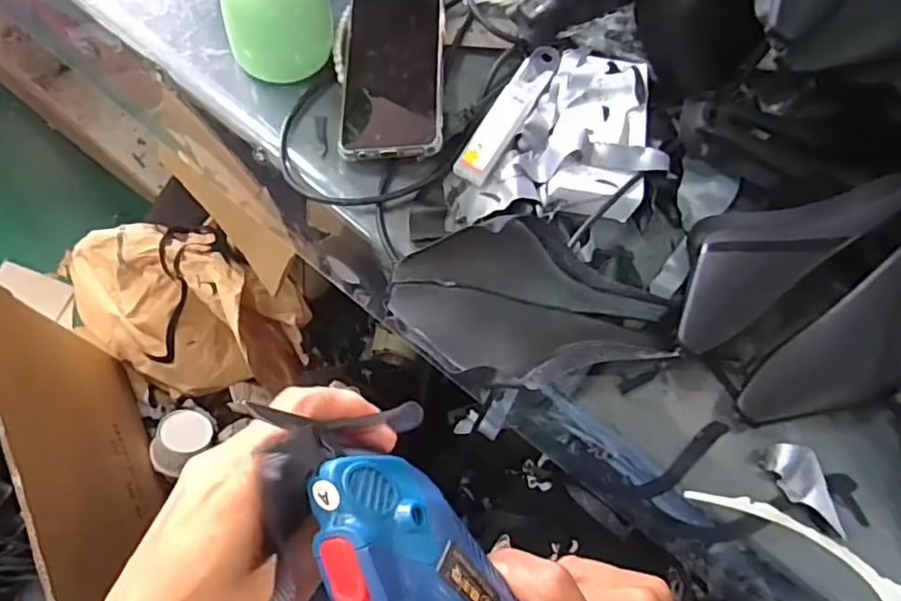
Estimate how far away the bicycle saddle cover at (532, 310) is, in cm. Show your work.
Endpoints: (388, 305), (678, 305)
True span ≈ 19.2 cm
Span in the image = 678 − 388 = 290 px
Focal length ≈ 610 px
Distance = focal length × true span ÷ span in the image = 610 × 19.2 ÷ 290 = 40.4 cm
